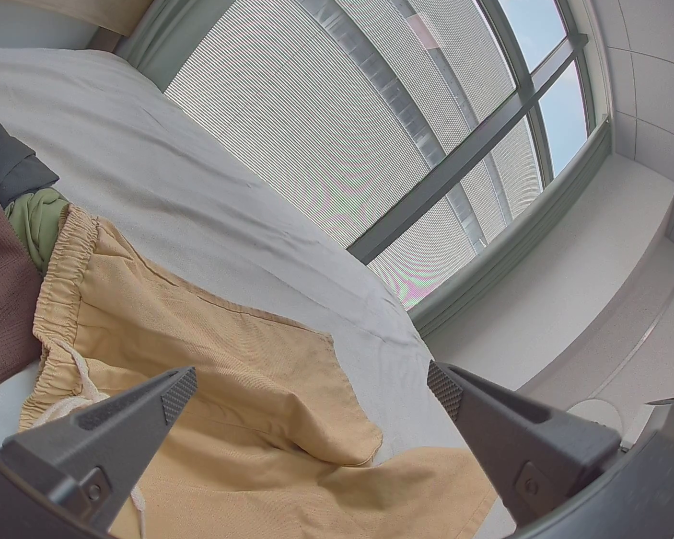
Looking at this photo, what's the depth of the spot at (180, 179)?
0.424 meters

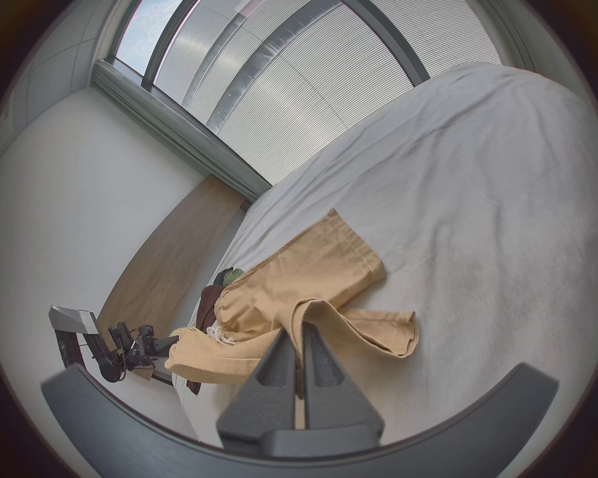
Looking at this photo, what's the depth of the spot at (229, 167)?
1.178 meters

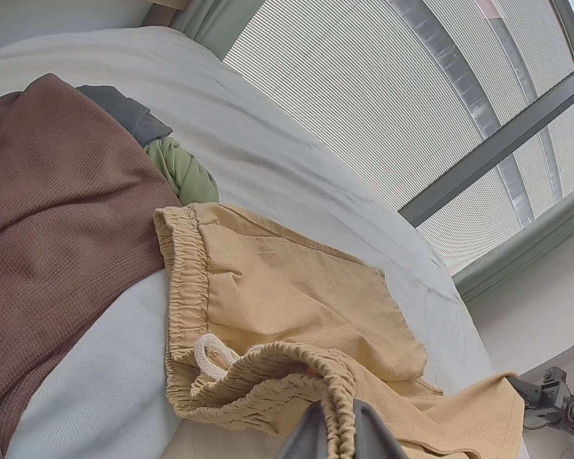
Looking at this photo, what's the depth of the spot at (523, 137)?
0.961 meters

